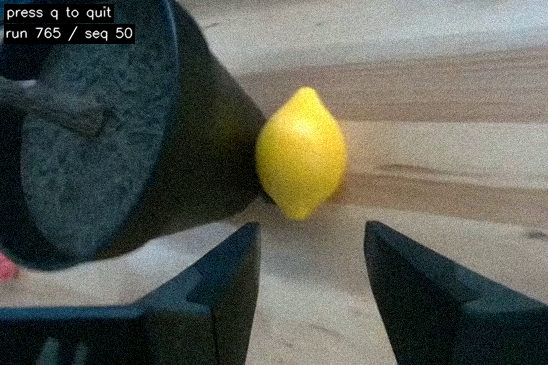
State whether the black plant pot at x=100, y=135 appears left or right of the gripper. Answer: left
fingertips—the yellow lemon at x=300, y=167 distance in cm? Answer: 4.8
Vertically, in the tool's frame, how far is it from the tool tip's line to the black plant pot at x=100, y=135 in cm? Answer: up 2.3
